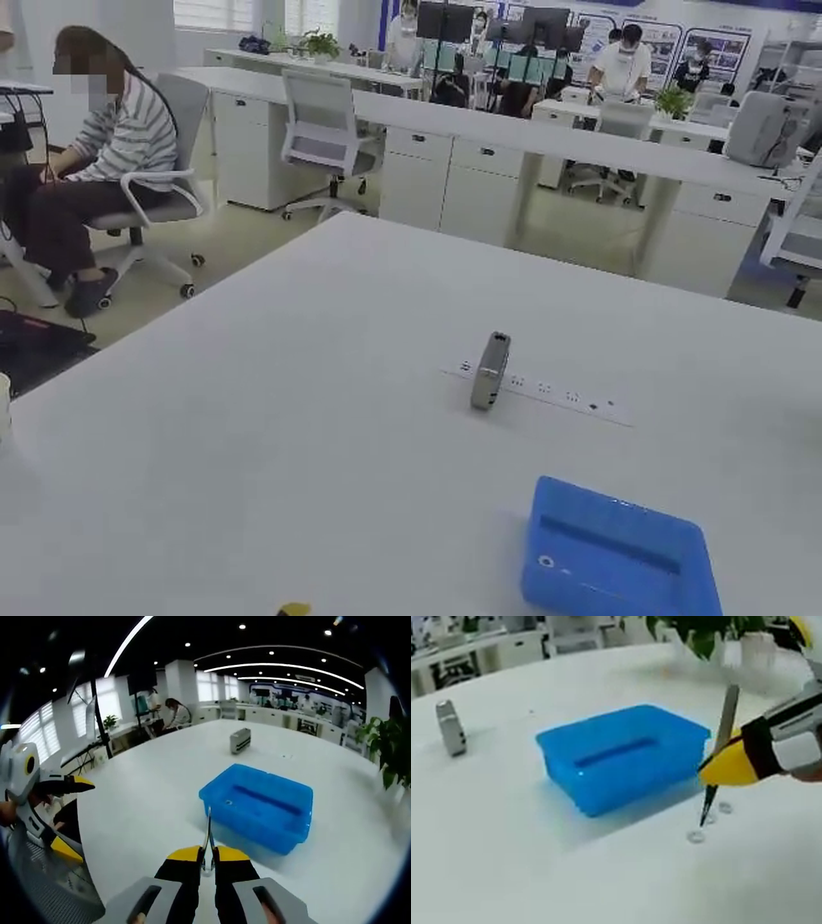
Question: whether the blue container near column 619, row 752 is farther from the viewer than the tweezers near column 729, row 724
Answer: yes

Question: I'd like the distance from the camera to the table near column 449, row 905. Roughly is fine.
Answer: 8 in

Question: I'm wondering how far the tweezers near column 729, row 724 is from the blue container near column 619, row 752. Roughly is fine.
Answer: 8 in

